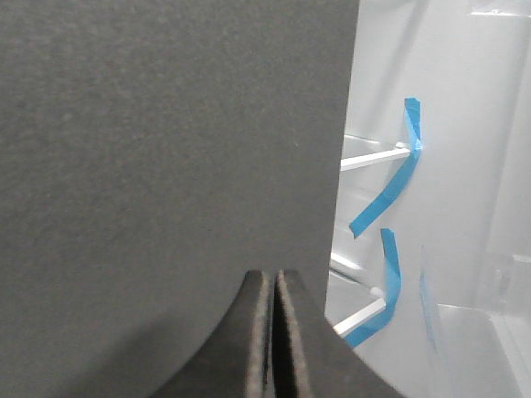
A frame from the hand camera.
the fridge door located at column 163, row 139–the surface at column 162, row 169 distance: 0.014 m
the fridge door located at column 163, row 139 depth (from camera): 0.198 m
camera depth of the surface at column 295, row 143: 0.275 m
